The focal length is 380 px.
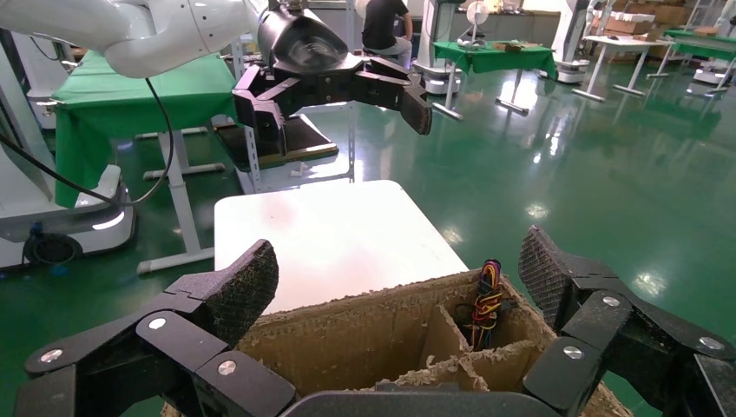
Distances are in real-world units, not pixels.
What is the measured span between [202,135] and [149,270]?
164.3cm

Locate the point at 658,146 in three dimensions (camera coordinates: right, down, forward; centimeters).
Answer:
(280.8, -64.9, 367.0)

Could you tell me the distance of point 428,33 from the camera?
444.1cm

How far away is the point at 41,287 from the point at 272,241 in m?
1.427

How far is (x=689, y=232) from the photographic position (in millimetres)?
2428

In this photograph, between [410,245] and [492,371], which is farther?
[410,245]

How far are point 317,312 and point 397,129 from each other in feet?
11.003

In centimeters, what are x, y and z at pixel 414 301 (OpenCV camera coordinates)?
(5.7, 11.9, 50.5)

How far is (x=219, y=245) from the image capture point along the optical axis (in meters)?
0.969

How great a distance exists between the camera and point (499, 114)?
4211mm

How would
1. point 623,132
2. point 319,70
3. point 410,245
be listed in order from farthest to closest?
point 623,132 → point 410,245 → point 319,70

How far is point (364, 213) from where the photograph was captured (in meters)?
1.138

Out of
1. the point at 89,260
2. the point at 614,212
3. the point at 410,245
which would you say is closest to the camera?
the point at 410,245

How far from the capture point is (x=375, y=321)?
1.651 feet

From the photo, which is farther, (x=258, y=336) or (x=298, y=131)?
(x=298, y=131)

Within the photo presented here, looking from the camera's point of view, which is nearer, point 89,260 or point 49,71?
point 89,260

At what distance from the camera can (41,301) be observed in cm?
162.2

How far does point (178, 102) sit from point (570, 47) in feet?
19.229

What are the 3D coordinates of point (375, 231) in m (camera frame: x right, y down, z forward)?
(0.011, 0.052, 1.061)

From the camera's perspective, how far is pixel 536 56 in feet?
12.457

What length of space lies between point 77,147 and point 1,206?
0.665 metres

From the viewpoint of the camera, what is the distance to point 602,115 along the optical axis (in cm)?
436.7

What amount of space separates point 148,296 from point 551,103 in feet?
15.467
